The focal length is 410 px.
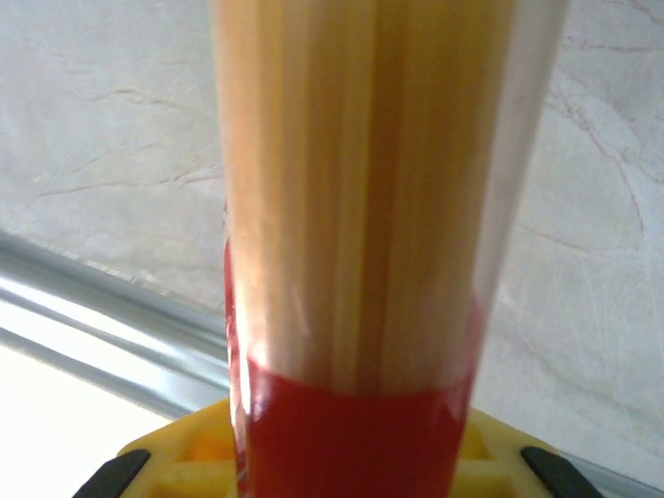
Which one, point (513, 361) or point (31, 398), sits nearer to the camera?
point (513, 361)

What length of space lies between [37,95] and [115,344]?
0.436 ft

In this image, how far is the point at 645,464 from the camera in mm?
178

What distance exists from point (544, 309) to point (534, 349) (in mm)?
19

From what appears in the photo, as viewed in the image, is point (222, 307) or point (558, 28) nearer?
point (558, 28)

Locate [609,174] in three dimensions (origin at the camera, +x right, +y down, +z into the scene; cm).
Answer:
(9.8, -2.6, 14.0)

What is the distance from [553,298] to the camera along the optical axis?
161 mm

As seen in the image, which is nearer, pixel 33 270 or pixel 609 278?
pixel 609 278

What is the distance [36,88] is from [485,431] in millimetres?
219

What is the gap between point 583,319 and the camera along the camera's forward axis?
0.527 ft

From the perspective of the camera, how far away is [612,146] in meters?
0.137

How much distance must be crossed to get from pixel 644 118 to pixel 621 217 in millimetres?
33

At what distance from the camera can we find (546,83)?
133mm

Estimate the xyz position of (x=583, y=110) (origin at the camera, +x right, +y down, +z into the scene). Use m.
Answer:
(0.086, -0.047, 0.135)

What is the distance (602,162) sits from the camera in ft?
0.456

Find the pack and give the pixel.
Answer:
[363,260]

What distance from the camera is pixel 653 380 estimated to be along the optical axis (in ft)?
0.535

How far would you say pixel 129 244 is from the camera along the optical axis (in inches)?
7.91
